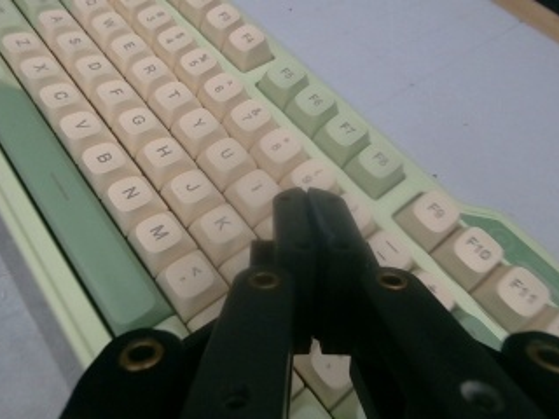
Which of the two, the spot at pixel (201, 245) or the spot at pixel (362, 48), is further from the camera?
spot at pixel (362, 48)
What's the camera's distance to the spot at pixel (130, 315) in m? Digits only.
0.112
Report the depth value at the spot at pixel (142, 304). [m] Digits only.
0.114
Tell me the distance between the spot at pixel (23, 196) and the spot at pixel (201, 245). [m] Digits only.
0.067
